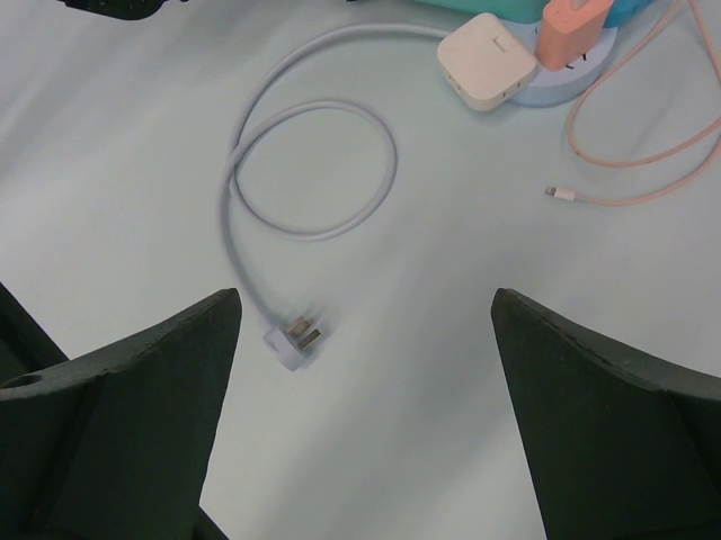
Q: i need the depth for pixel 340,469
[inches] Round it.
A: Around 13 in
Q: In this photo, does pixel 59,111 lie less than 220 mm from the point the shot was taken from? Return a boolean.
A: False
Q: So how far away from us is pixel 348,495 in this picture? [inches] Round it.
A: Around 13 in
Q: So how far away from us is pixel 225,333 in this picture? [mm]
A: Around 139 mm
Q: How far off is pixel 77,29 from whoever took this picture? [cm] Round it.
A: Around 52 cm
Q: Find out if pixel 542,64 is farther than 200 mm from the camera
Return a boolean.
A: True
